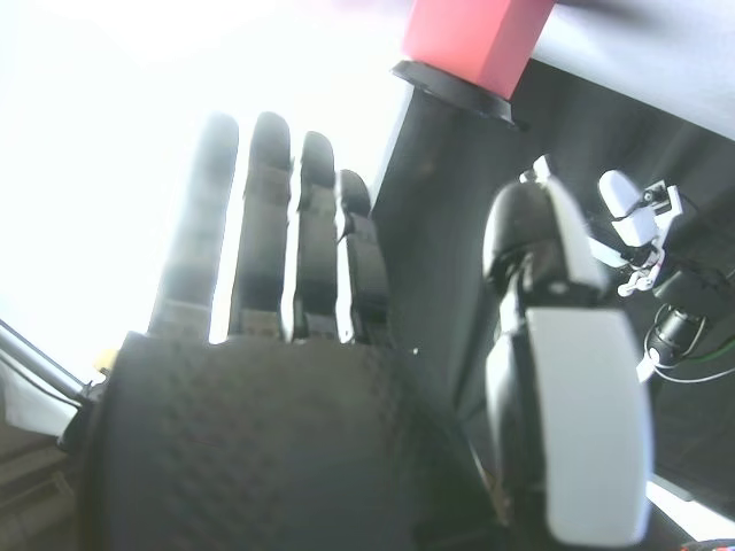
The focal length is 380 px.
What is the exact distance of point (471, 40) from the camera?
1.214 ft

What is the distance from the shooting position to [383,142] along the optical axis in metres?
0.712

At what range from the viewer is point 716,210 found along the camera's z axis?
81.2cm

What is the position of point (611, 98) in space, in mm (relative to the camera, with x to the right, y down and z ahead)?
(507, -448, 817)

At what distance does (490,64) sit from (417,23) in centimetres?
9.3

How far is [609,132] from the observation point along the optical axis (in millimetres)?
839

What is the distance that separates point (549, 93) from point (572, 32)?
0.407 metres

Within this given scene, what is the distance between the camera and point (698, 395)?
36.26 inches

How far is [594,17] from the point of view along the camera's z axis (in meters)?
0.409

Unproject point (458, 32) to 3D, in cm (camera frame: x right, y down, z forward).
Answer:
(7.9, -27.0, 37.5)

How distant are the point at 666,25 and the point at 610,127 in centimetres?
57.3

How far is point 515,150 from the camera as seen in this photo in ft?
3.081

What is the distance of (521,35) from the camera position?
0.388 metres

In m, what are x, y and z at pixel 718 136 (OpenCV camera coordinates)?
(0.702, -0.346, 0.763)

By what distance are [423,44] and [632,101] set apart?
66.1cm

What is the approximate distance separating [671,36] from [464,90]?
0.678 feet

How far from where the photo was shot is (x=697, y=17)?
294 mm
